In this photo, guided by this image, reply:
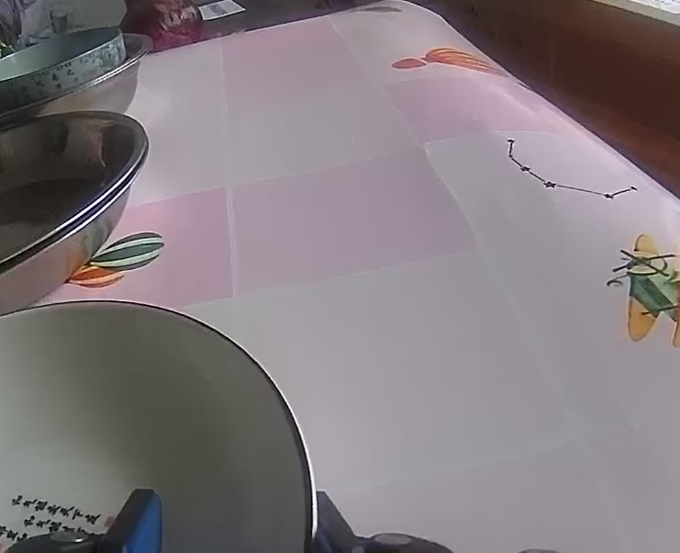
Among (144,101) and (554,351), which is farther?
(144,101)

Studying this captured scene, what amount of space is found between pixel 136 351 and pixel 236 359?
0.036m

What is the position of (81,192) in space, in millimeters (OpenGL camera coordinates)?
(-135, 47, -346)

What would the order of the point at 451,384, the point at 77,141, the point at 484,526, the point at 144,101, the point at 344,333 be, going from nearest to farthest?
the point at 484,526 < the point at 451,384 < the point at 344,333 < the point at 77,141 < the point at 144,101

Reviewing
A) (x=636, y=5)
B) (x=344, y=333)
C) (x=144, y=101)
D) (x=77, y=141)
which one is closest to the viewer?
(x=344, y=333)

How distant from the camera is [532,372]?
0.218 meters

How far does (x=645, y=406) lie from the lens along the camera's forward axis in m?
0.200

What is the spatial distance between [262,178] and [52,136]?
12.9cm

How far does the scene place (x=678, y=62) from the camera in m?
0.817

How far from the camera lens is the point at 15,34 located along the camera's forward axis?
57.75 inches

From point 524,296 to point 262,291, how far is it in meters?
0.101

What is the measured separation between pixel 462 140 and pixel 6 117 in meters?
0.268

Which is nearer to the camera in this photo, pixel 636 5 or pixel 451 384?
pixel 451 384

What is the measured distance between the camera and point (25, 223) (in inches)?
13.49

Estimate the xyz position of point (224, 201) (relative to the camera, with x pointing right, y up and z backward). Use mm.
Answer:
(-56, 37, -336)

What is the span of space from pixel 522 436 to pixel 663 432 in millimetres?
46

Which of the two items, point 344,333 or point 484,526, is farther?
point 344,333

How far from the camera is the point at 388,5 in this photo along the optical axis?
2.226 ft

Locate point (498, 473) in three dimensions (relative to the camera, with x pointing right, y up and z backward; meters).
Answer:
(0.047, -0.055, -0.188)

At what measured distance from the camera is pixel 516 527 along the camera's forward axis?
0.172 meters

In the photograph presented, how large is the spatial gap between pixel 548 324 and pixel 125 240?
0.651 ft

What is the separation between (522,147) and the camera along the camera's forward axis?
34.4 centimetres

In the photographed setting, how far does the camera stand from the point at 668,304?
0.773 ft
